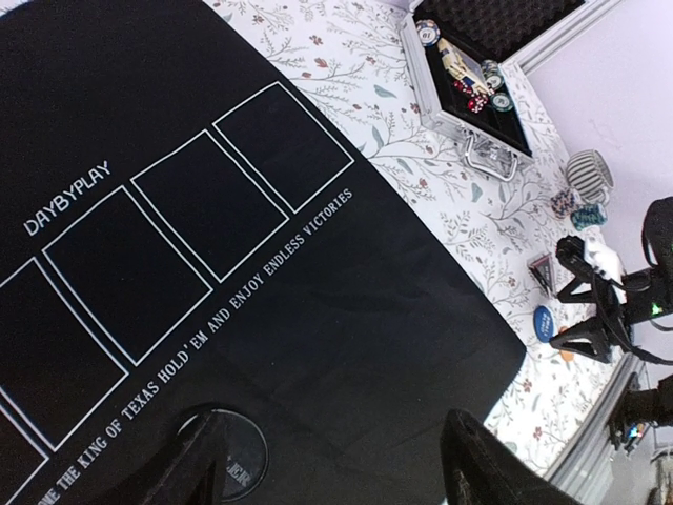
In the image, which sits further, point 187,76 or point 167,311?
point 187,76

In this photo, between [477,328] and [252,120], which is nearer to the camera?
[252,120]

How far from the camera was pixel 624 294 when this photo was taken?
0.961ft

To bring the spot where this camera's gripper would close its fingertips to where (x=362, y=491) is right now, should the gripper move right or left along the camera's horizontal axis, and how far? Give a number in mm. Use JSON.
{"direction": "right", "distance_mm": 21}

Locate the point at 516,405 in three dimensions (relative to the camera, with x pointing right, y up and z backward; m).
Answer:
(0.197, -0.169, -0.326)

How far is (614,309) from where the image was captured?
0.945 ft

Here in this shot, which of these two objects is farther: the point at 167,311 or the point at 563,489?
the point at 563,489

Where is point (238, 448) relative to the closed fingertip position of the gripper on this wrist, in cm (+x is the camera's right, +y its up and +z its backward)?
(-5.9, -7.1, -9.8)

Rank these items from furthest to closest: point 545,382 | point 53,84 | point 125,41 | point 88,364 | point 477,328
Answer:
point 545,382 > point 477,328 > point 125,41 > point 53,84 > point 88,364

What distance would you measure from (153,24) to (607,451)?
82.6 centimetres

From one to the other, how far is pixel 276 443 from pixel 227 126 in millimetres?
230

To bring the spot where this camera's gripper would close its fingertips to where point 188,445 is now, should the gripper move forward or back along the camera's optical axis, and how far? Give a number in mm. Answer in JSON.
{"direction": "back", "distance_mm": 23}

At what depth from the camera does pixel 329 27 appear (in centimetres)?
38.2

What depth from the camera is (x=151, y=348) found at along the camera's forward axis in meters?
0.190

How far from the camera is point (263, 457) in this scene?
0.646 feet

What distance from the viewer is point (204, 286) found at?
8.60 inches

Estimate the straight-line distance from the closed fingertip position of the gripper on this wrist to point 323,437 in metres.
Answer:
0.150

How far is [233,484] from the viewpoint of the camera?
0.593ft

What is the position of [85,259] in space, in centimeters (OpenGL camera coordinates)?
(-15.3, -0.7, -18.5)

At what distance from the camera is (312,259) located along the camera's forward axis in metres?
0.261

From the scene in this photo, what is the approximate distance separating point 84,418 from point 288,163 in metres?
0.227

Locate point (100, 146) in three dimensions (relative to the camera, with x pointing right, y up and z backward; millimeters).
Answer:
(-163, 71, -208)

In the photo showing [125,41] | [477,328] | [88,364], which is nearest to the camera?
[88,364]

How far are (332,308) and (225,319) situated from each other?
0.256 ft

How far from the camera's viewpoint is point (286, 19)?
0.350m

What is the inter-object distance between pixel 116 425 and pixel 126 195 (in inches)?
5.74

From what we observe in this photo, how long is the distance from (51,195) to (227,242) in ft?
0.422
